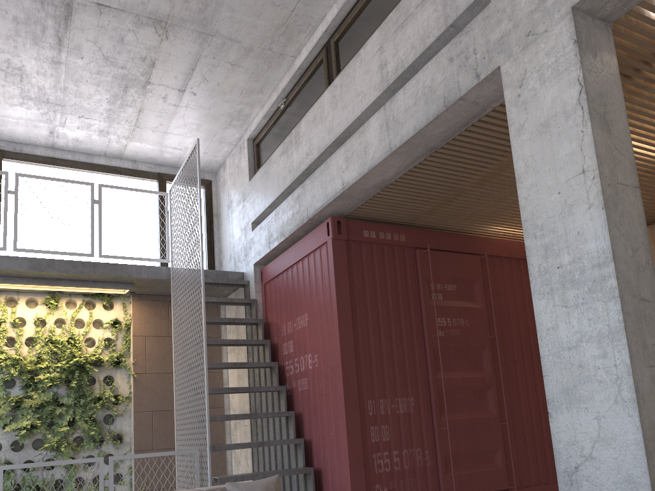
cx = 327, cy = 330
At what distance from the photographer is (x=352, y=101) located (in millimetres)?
5064

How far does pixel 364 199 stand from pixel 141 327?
3.78 m

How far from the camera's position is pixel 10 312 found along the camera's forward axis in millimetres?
7003

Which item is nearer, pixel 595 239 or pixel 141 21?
pixel 595 239

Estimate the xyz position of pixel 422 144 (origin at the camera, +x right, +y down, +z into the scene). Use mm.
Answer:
(744, -1456, 4394)

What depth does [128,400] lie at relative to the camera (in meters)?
7.38

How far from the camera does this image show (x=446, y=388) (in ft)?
19.3

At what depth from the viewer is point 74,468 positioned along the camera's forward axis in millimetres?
6999

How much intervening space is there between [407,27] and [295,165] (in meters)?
2.11

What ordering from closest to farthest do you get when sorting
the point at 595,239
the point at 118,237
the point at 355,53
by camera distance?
the point at 595,239 < the point at 355,53 < the point at 118,237

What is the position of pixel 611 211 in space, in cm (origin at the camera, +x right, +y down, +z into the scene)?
(144, -60, 284)

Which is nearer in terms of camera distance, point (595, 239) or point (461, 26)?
point (595, 239)

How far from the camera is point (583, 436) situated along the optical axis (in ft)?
9.53

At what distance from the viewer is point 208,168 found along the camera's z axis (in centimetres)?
852

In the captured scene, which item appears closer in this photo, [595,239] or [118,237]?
[595,239]

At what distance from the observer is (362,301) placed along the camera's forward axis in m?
5.63

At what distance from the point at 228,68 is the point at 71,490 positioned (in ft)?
17.6

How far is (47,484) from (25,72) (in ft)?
15.5

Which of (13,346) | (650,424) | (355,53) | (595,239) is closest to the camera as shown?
(650,424)

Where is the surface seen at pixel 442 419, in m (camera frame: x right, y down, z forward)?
(1.19, 0.92, 5.79)

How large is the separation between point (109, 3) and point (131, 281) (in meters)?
3.05

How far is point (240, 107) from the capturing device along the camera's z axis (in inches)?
275

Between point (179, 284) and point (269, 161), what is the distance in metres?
1.84
